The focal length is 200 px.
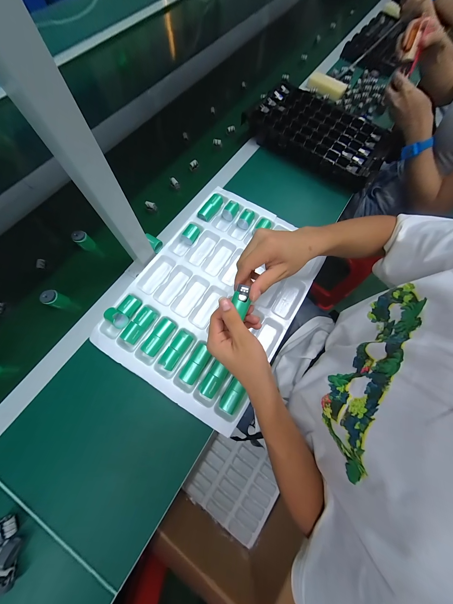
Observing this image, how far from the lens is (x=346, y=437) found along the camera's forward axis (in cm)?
22.3

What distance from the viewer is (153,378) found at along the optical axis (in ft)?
1.17

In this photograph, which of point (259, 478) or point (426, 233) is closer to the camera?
point (426, 233)

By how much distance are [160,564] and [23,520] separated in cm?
63.7

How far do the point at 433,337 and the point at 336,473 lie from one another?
20.6 centimetres

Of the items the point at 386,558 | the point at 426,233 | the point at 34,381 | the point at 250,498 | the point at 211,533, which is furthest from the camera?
the point at 250,498

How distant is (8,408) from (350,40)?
57.37 inches

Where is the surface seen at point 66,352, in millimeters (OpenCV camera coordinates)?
(-306, 97, 383)

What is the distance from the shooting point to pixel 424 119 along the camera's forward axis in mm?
496

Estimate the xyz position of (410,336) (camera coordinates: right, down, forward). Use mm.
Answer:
(228, 43, 247)

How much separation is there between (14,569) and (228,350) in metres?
0.42

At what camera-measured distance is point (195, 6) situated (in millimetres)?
958

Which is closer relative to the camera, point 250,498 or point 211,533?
point 211,533

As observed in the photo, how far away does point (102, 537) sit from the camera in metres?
0.29

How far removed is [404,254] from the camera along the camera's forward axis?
13.11 inches

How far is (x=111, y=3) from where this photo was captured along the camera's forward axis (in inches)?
34.94

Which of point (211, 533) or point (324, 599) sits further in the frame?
point (211, 533)

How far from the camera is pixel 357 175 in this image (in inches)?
19.61

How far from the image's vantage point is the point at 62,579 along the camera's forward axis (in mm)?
370

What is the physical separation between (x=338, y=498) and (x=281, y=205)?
0.67m

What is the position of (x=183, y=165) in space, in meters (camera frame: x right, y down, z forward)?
(-0.116, -0.365, 0.539)

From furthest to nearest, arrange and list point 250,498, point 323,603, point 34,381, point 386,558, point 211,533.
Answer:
point 250,498 > point 211,533 > point 34,381 > point 323,603 > point 386,558

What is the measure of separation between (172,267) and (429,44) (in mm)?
777
